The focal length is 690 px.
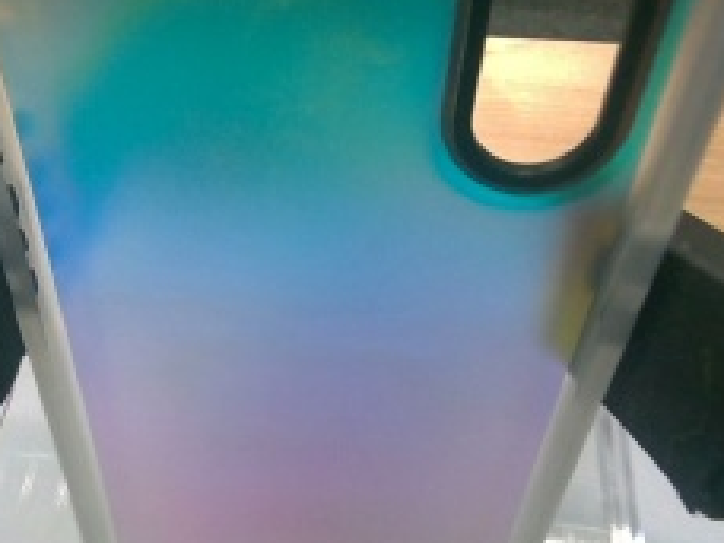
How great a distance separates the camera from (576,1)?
1.34 meters

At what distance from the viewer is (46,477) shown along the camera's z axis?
0.17 m

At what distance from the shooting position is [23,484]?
169 millimetres

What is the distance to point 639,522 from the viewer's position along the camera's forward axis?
17.2 centimetres

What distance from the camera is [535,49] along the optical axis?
295mm

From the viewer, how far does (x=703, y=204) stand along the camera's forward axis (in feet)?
0.84
